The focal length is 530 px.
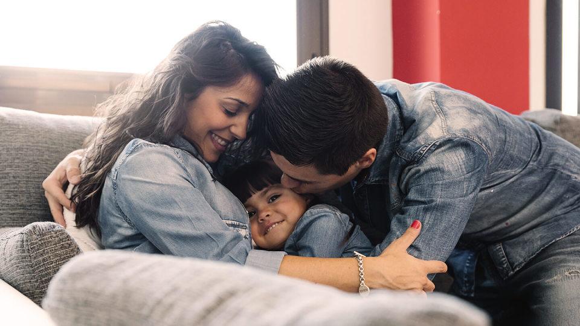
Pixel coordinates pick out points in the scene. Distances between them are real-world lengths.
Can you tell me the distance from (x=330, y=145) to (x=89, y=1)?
1.74 metres

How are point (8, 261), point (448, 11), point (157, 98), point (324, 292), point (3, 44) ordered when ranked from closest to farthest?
point (324, 292) → point (8, 261) → point (157, 98) → point (3, 44) → point (448, 11)

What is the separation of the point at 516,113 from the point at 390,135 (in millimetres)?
1940

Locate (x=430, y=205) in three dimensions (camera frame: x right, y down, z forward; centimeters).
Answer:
(29, 9, 111)

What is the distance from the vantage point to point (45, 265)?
90cm

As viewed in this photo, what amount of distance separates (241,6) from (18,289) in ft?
7.00

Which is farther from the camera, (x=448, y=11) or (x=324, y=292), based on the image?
(x=448, y=11)

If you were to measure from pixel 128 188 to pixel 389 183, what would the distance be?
2.00ft

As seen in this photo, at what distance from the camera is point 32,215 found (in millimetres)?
1308

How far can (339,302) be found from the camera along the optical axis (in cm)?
34

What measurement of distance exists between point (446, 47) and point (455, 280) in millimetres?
1533

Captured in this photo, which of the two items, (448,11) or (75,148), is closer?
(75,148)

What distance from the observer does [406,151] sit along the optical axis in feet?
3.93

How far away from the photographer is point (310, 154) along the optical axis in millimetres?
1176

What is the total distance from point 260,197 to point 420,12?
6.02ft

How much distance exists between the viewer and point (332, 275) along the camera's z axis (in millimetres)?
1055

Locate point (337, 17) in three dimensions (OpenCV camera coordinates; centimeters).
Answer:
(26, -79, 287)

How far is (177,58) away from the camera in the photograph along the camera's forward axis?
1271 mm

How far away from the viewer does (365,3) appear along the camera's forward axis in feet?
9.62

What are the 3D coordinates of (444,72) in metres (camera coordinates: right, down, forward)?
(0.80, -0.47, 2.73)

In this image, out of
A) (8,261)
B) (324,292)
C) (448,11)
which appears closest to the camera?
(324,292)

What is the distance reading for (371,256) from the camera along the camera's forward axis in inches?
46.6
